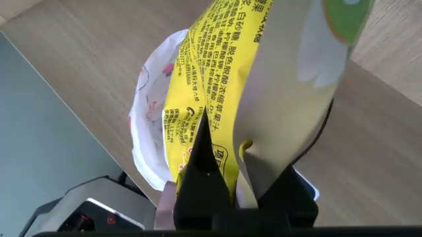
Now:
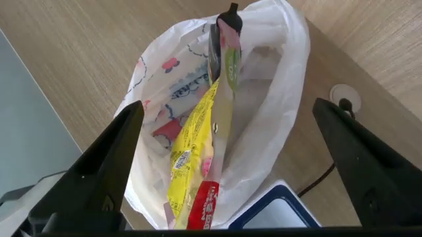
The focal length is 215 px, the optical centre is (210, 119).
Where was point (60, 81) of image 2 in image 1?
[81, 96]
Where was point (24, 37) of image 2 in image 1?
[47, 64]
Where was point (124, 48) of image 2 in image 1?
[129, 61]
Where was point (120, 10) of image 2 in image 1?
[122, 30]
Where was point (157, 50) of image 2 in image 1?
[157, 59]
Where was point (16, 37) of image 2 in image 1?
[41, 65]
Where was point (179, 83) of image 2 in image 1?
hidden
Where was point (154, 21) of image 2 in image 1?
[151, 35]
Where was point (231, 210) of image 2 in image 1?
hidden
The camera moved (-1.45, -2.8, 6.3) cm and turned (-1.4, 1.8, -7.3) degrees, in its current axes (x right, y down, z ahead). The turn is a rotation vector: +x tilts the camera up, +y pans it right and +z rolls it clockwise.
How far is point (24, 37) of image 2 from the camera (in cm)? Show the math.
In image 1: (47, 64)
Lens distortion: small
Without the rotation = (47, 64) rotated by (1.4, -1.8, 7.3) degrees = (44, 36)
Shift in x = 44 - 24 = 20 px
Pixels from centre = 44 - 210 = -166 px
Depth = (focal length * move right - pixels from centre * move ahead) / shift = (215 * (-1.45) - (-166) * 6.3) / 20 = (-311.75 - (-1045.8)) / 20 = 734.05 / 20 = 36.7 cm
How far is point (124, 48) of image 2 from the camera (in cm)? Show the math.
In image 1: (129, 61)
Lens distortion: small
Without the rotation = (129, 61) rotated by (1.4, -1.8, 7.3) degrees = (129, 44)
Shift in x = 129 - 124 = 5 px, too small to triangulate
Depth ~ 38.0 cm
